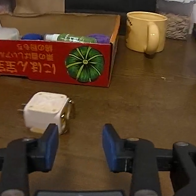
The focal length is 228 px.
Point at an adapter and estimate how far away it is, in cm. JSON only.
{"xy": [48, 110], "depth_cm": 24.2}
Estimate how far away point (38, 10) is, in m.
0.701
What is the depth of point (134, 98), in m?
0.322
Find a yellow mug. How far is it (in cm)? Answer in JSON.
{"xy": [147, 34], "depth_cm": 46.6}
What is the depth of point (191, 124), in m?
0.262
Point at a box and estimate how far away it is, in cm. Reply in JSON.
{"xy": [31, 64], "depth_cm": 35.7}
